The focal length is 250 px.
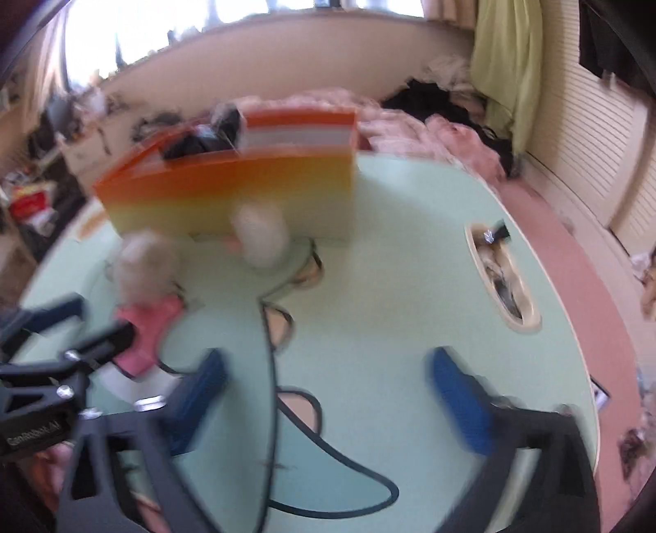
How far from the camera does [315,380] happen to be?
0.376 ft

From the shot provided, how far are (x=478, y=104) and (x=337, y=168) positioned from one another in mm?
1194

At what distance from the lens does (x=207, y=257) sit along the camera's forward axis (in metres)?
0.17

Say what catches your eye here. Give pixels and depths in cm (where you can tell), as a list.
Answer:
- box (238, 189): 14.7 cm
- louvred wall (591, 135)

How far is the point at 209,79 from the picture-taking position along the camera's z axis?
0.91 m

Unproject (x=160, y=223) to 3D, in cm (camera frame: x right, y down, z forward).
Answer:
(-14.3, -5.0, 18.0)

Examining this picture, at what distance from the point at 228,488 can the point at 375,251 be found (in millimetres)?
165

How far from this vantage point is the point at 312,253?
17.1 cm

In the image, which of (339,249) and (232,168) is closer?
(232,168)

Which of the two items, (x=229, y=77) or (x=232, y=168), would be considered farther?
(x=229, y=77)

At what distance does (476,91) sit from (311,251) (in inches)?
47.91

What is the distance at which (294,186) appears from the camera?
5.66 inches

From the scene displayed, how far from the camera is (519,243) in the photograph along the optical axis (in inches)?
6.99

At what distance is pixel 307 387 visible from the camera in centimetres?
11.3

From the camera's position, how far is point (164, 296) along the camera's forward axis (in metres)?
0.15

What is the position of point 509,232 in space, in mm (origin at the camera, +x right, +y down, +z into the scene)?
(171, -45, 187)

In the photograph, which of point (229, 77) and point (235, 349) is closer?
point (235, 349)

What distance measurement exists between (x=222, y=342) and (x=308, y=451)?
7.3cm
